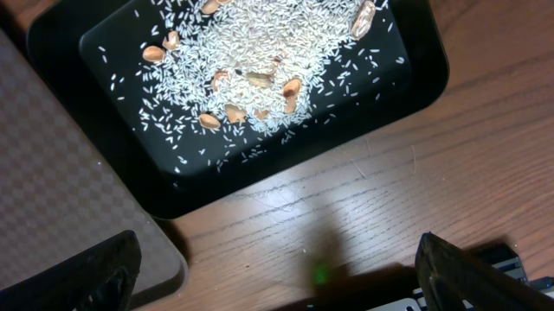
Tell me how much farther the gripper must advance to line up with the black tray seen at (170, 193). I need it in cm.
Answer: 16.8 cm.
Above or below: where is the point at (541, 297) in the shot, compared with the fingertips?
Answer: Below.
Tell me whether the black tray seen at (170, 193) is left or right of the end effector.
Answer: Left.
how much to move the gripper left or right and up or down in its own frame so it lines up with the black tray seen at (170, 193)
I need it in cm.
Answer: Left 10.6 cm and down 8.2 cm.
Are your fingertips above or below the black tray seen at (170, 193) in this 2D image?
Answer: Below.
